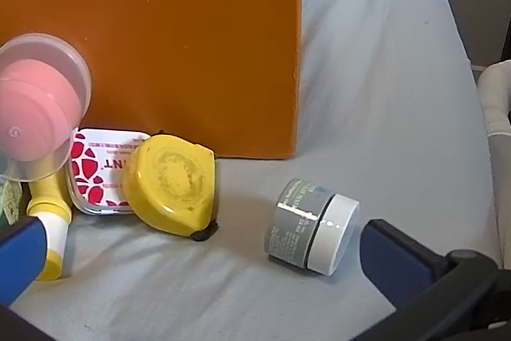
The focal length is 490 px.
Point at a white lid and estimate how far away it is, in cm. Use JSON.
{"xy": [337, 223], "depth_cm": 21.0}
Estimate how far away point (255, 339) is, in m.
0.200
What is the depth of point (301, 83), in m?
0.361
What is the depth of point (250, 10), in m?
0.236
